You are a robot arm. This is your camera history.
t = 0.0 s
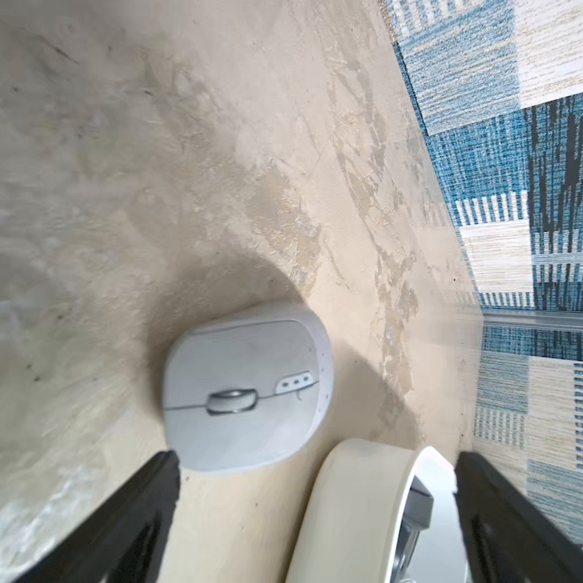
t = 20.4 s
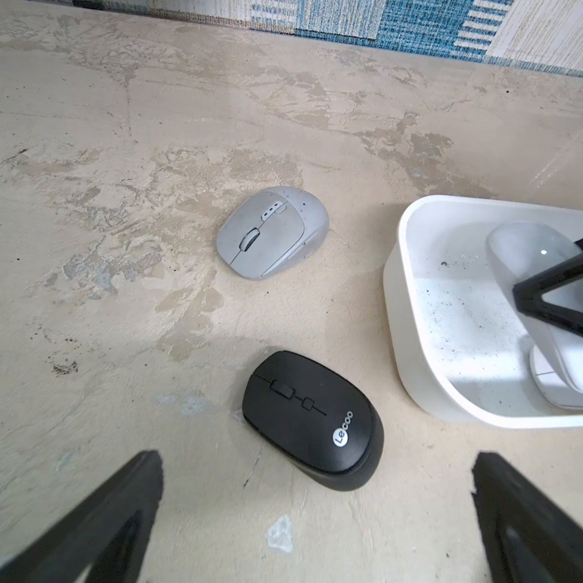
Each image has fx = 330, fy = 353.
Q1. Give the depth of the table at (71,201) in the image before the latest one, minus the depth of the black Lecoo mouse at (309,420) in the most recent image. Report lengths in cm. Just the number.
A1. -9.4

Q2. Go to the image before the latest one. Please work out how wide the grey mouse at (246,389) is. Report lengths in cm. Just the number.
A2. 7.3

